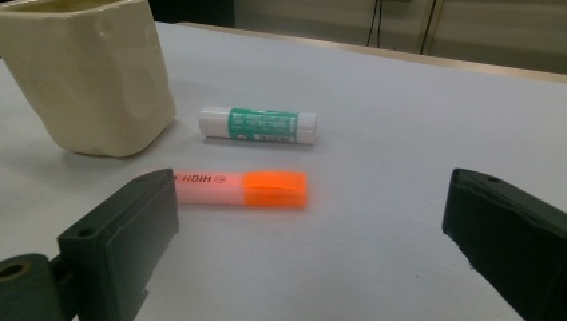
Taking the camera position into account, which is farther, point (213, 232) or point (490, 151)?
point (490, 151)

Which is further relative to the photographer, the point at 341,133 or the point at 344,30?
the point at 344,30

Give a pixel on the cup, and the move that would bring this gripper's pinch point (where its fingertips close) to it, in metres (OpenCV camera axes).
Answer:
(94, 74), offset (-0.128, -0.061, 0.070)

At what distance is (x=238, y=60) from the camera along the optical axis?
0.405m

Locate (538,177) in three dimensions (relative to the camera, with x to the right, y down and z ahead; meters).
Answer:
(0.181, 0.012, 0.204)

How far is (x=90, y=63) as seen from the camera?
0.179 meters

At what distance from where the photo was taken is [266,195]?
182mm

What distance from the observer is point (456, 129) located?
25.5cm

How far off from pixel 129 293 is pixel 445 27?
1563 mm

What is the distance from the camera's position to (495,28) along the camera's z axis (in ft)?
3.959

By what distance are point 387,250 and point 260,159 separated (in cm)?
11.3

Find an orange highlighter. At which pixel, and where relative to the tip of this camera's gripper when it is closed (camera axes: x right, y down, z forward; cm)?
(241, 187), offset (-3.5, 1.1, 7.0)

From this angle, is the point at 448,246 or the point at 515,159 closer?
the point at 448,246

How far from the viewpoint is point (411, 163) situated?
0.719 ft

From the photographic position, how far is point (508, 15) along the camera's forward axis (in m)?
1.167

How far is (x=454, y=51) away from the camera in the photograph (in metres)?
1.316

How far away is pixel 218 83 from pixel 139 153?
144 millimetres

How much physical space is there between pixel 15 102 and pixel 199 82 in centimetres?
20.1

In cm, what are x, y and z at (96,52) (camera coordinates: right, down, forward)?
(-11.5, -6.6, 17.8)
